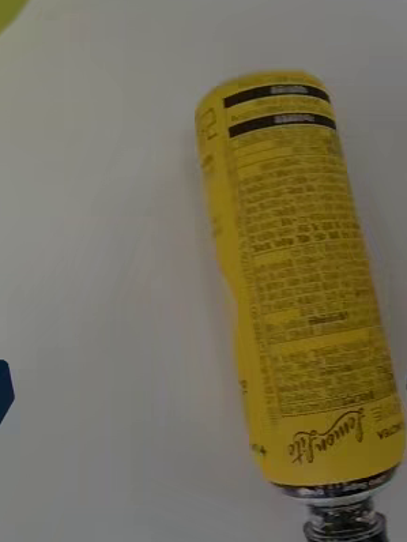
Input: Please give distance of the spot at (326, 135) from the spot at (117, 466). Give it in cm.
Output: 18.1
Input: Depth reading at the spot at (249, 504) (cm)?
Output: 25.2
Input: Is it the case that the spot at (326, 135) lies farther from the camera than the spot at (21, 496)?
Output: No.
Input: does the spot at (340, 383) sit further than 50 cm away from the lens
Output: No.
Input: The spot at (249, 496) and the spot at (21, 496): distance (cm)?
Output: 11.2
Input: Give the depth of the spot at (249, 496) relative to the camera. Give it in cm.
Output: 25.2
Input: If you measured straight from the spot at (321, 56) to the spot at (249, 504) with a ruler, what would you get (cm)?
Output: 22.2
